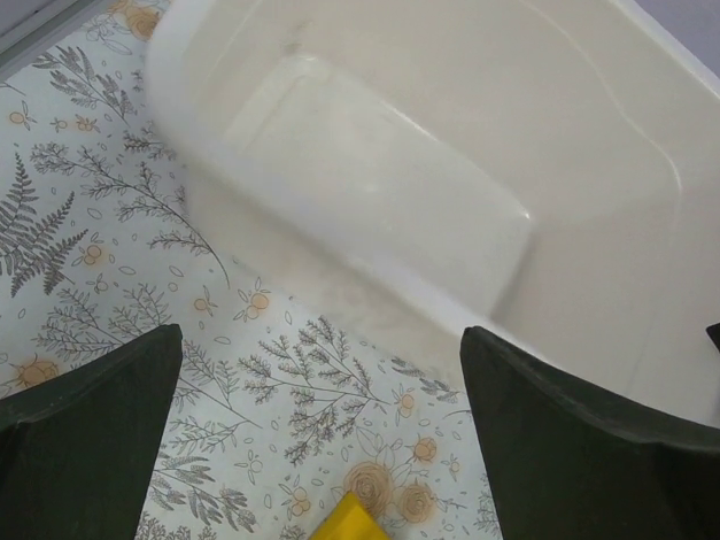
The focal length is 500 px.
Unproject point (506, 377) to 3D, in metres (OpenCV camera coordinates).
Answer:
(0.034, 0.025, 0.116)

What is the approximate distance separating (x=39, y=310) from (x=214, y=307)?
0.109 metres

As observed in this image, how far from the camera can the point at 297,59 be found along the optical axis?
1.326ft

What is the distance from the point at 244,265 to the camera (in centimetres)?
35.9

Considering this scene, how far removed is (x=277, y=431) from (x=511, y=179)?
0.294 metres

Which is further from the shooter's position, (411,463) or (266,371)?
(411,463)

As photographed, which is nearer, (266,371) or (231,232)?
(231,232)

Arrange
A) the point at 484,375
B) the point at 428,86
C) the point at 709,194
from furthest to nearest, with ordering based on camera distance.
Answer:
the point at 428,86
the point at 709,194
the point at 484,375

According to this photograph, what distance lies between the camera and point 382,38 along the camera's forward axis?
0.385m

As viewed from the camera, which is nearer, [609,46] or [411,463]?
[609,46]

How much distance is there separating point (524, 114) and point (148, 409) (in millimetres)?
365

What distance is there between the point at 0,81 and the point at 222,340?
23.3cm

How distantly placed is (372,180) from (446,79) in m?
0.098

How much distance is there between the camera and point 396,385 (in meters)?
0.387

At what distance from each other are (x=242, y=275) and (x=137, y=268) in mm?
73

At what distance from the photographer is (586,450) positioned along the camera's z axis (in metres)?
0.082

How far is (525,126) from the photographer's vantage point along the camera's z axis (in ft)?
1.328

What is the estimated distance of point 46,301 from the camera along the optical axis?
29.9 centimetres

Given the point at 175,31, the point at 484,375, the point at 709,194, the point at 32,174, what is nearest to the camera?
the point at 484,375

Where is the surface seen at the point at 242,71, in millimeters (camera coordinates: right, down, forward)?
(-81, -137, 337)

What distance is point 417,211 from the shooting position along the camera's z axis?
422mm

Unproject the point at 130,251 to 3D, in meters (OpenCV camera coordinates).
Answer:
(-0.157, -0.013, 0.328)

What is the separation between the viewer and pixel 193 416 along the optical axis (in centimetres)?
31.9
